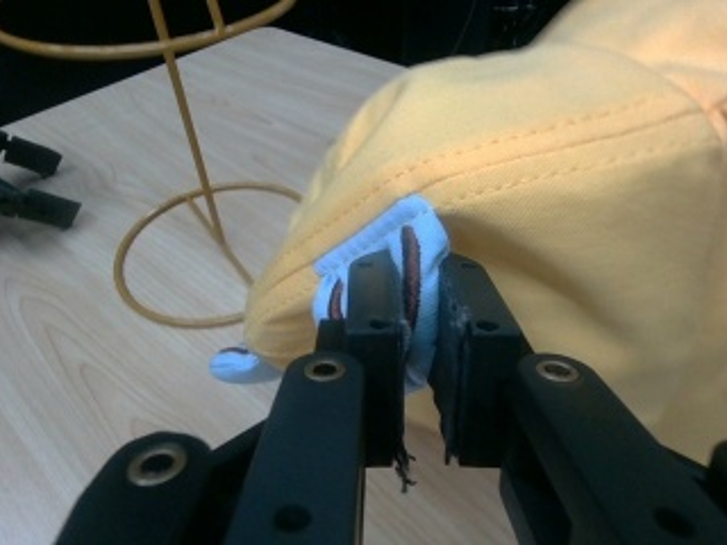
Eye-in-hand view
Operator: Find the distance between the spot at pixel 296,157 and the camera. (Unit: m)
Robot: Roughly 0.465 m.
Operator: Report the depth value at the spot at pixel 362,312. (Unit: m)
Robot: The spot at pixel 362,312 sits about 0.083 m away.
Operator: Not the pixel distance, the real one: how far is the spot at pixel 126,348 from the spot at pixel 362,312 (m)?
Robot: My estimate is 0.279 m.
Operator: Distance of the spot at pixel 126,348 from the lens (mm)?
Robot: Roughly 314 mm from the viewpoint.
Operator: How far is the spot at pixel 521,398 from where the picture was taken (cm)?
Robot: About 7.0 cm from the camera.
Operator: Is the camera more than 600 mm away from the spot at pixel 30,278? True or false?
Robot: false
